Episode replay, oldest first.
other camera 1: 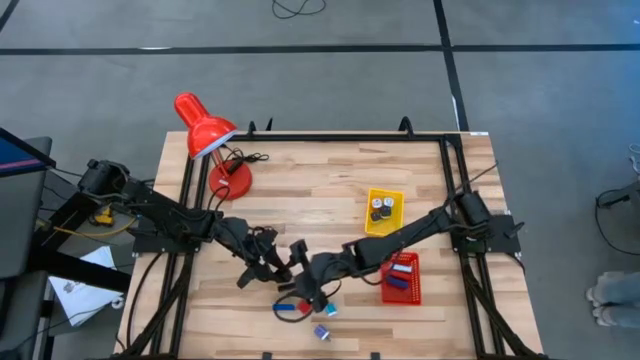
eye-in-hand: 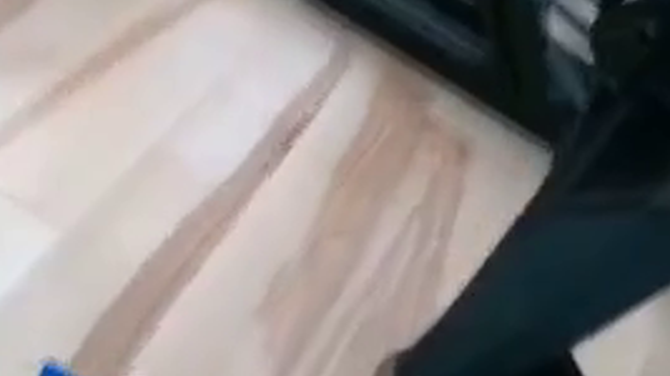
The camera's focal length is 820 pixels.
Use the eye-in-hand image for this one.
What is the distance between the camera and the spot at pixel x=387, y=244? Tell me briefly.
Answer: Approximately 33.3 centimeters.
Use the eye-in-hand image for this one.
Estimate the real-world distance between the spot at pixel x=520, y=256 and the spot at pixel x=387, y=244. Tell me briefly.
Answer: Just about 22.6 centimeters.
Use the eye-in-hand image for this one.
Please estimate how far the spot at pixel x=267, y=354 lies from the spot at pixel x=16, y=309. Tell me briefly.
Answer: That's roughly 8.2 centimeters.
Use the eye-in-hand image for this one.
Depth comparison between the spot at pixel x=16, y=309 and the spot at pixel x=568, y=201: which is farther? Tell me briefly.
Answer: Farther: the spot at pixel x=16, y=309
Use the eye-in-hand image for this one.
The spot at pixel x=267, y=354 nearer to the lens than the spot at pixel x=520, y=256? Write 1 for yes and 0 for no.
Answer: 0
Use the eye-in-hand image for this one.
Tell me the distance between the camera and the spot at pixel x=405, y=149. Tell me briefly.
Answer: 38.0 centimeters or so.
